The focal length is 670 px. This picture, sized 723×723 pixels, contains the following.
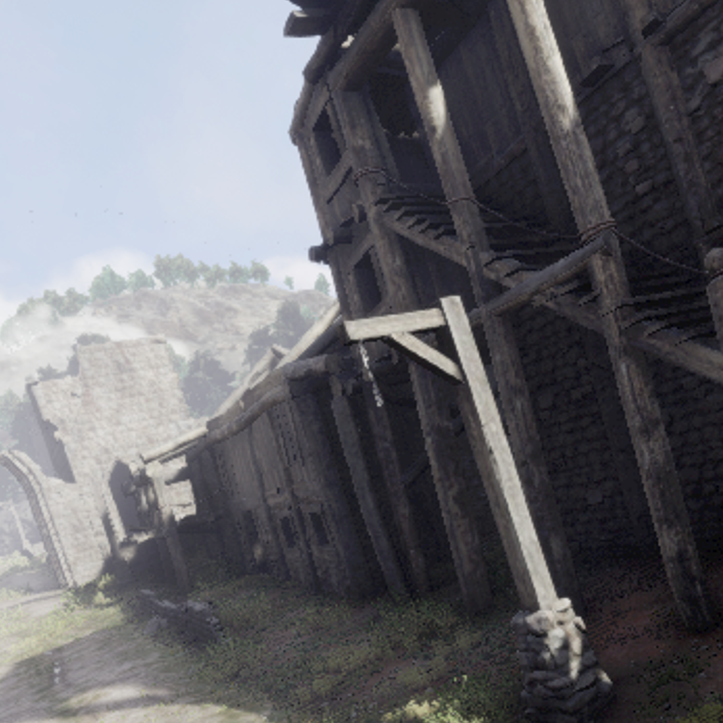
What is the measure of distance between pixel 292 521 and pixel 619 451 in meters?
10.5

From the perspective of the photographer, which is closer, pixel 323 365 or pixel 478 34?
pixel 478 34

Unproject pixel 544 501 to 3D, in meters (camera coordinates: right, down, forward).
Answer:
(2.83, 2.15, 9.81)

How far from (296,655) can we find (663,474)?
8.13m

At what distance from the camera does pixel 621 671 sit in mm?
7233

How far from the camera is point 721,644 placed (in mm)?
6950

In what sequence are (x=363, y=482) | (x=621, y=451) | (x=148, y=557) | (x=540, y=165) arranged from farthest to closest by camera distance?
(x=148, y=557) → (x=363, y=482) → (x=540, y=165) → (x=621, y=451)

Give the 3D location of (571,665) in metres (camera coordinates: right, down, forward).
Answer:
(2.25, 3.27, 6.51)

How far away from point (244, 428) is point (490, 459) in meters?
15.0

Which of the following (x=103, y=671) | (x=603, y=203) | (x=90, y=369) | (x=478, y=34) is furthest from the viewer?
(x=90, y=369)

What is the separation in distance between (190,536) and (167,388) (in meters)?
8.21

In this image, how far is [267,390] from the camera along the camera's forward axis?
1866cm

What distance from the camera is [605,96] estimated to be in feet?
35.0

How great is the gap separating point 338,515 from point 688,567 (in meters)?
9.53

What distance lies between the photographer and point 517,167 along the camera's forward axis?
12.6 metres

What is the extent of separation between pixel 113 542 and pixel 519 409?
23911 mm

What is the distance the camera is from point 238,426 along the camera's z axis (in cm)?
2150

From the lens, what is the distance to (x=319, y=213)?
15.0 metres

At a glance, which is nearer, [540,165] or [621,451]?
[621,451]

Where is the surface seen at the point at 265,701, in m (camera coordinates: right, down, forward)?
(-1.56, 5.51, 10.45)

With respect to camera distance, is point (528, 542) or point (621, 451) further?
point (621, 451)

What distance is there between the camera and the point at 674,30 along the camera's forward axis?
9.44 meters

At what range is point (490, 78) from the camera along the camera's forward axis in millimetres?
12838
